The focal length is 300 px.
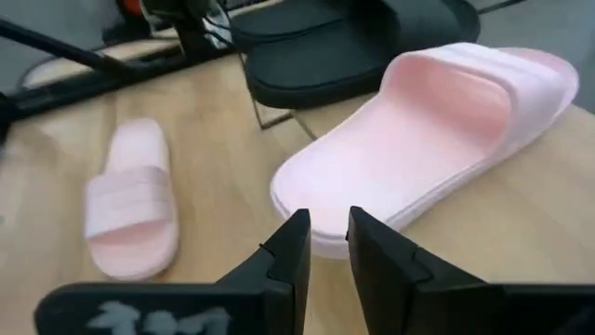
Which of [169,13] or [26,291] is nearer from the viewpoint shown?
[26,291]

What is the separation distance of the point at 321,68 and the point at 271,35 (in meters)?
0.07

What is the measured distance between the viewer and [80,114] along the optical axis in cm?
53.9

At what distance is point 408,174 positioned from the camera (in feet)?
0.65

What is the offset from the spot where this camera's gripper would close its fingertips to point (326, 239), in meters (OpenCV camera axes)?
(0.005, 0.022, 0.063)

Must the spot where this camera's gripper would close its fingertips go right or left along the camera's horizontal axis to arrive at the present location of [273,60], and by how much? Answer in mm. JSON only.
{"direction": "left", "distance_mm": 35}

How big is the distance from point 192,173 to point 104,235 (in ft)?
0.44

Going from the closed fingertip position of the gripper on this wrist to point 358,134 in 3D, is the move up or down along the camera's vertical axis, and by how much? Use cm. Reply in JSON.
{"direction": "up", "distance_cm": 4.4}

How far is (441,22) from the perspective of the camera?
0.823ft

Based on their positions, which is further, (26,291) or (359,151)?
(26,291)

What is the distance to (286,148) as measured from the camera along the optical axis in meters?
0.44

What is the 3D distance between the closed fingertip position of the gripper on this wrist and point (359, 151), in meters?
0.11

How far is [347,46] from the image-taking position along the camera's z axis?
286mm

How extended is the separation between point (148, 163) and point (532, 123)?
16.49 inches

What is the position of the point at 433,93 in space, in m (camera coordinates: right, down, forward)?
(0.103, -0.058, 0.228)

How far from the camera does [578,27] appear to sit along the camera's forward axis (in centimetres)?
202.0

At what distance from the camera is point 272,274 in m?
0.06

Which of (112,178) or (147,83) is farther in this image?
(147,83)

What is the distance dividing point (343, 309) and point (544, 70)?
262 millimetres

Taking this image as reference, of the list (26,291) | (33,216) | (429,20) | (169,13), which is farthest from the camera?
(169,13)

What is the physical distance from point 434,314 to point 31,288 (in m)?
0.46

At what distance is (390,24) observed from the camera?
25.3cm

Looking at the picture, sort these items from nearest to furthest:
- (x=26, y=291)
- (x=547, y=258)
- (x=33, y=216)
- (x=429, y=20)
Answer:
(x=547, y=258), (x=429, y=20), (x=26, y=291), (x=33, y=216)

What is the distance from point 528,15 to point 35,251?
295.6cm

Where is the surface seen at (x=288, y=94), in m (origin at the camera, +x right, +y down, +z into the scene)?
(-0.009, -0.066, 0.265)

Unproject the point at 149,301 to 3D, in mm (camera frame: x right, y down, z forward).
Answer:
(-18, 15, 35)

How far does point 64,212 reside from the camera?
40.7 cm
